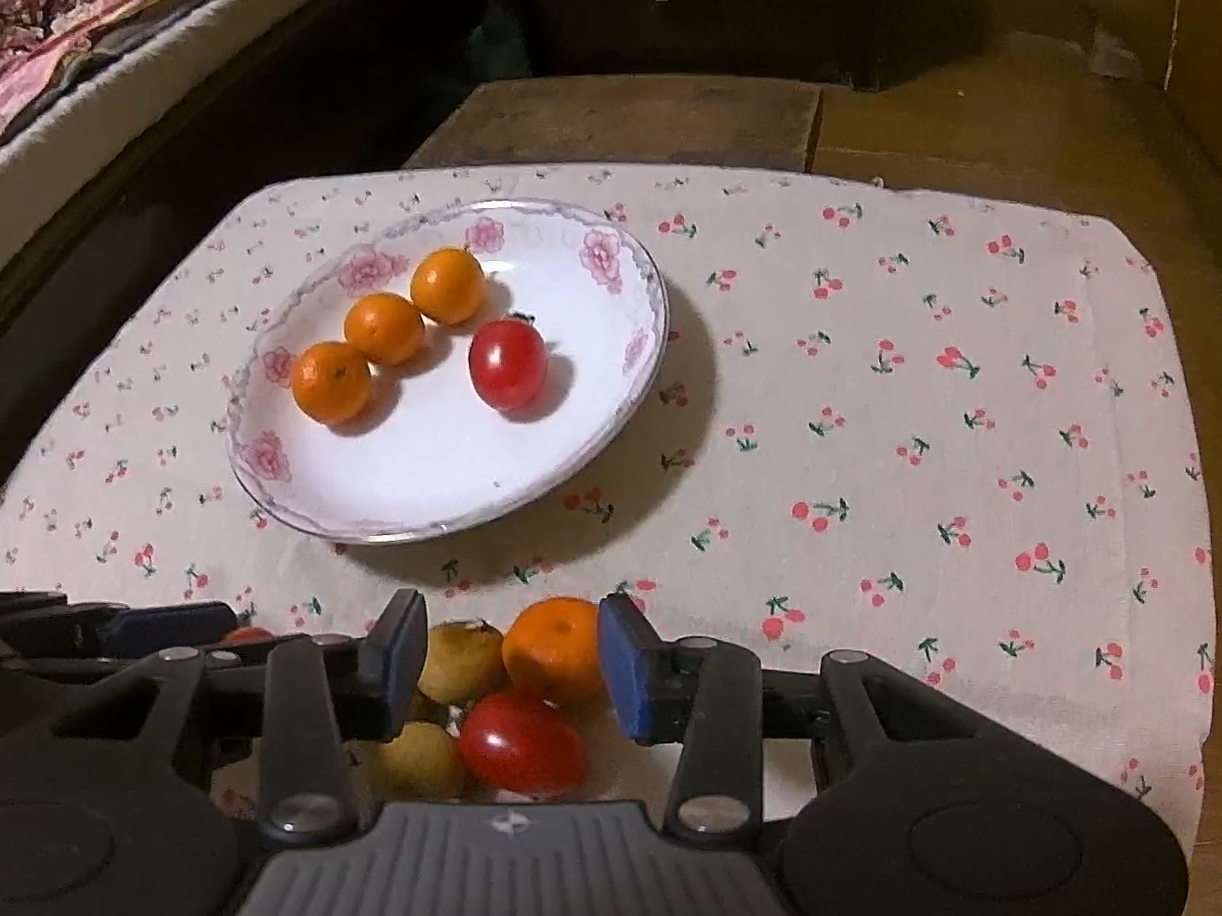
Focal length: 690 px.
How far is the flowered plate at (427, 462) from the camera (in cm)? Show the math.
Real size ≈ 18.3 cm
Edge pixels: (241, 481), (652, 263)
Size in pixels = √((652 - 241)² + (481 - 263)²) = 465 px
Distance from the camera = focal length × real size / size in pixels = 690 × 18.3 / 465 = 27.2 cm
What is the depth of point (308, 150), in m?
0.632
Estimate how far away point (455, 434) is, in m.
0.276
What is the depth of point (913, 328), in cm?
24.6
